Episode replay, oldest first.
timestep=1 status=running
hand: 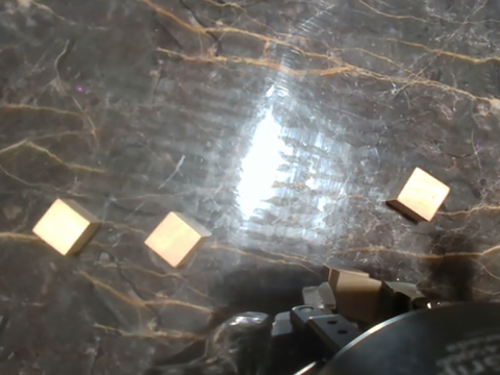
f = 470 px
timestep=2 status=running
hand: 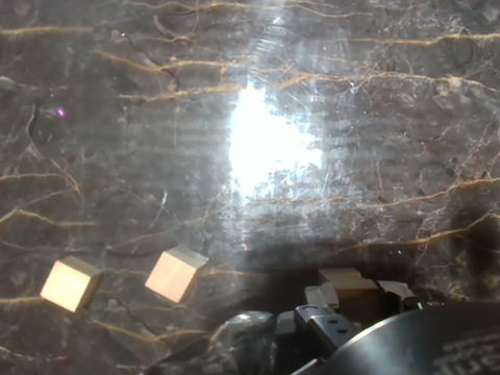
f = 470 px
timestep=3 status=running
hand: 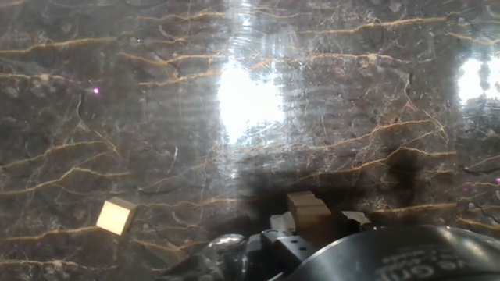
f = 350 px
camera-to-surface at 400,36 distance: 27.9 centimetres
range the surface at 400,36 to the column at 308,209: 16.5 centimetres
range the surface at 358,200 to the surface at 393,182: 3.1 centimetres
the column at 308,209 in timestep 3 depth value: 20.7 centimetres
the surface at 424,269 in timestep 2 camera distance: 25.4 centimetres
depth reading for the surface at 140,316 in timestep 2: 26.1 centimetres
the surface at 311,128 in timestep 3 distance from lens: 28.0 centimetres
